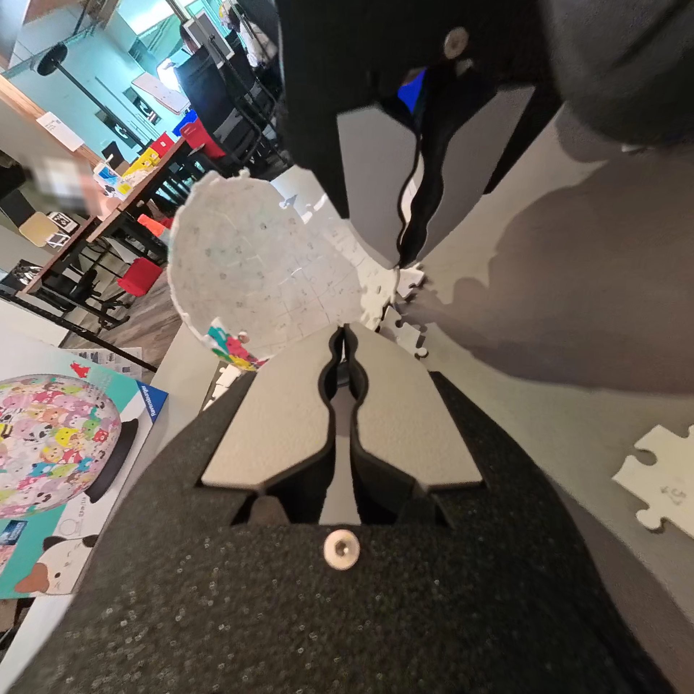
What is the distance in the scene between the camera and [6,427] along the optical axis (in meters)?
0.243

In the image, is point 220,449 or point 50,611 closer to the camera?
point 220,449

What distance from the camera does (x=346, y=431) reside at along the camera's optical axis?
0.185 m

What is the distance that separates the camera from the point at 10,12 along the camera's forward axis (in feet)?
10.860

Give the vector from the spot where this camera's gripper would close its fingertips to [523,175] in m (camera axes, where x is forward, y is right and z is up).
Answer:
(0.069, 0.130, 0.116)

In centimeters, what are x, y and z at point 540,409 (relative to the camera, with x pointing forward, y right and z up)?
(13.3, 8.8, -2.8)

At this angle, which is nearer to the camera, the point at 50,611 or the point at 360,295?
the point at 360,295

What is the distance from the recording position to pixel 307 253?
22.4 centimetres

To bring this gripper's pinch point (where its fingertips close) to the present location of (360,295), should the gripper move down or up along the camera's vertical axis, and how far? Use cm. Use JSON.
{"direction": "up", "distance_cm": 2.9}

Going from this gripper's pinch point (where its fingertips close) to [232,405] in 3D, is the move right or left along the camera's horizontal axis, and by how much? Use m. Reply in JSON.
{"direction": "left", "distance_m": 0.031}

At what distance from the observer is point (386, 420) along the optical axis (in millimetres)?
78

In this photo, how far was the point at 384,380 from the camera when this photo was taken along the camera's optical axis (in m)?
0.092

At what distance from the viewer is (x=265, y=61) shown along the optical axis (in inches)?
119.24

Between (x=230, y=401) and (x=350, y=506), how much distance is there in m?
0.109

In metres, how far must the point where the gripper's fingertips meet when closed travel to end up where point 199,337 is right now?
0.074

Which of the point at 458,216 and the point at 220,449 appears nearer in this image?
the point at 220,449

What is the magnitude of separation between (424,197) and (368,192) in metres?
0.031

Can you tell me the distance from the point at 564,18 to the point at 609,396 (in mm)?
135

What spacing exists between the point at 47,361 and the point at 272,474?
33.5 cm

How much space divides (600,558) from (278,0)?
18.6cm

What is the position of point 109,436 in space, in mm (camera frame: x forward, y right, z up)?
(299, -244, -92)

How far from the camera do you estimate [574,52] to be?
0.110 feet

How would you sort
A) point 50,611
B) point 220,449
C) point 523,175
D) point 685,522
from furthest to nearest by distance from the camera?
1. point 50,611
2. point 523,175
3. point 685,522
4. point 220,449

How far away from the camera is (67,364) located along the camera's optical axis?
28.2 cm

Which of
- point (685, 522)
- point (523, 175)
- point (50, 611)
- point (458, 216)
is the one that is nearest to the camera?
point (685, 522)

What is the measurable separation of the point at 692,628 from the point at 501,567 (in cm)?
9.5

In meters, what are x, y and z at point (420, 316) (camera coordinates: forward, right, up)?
(0.199, 0.050, 0.021)
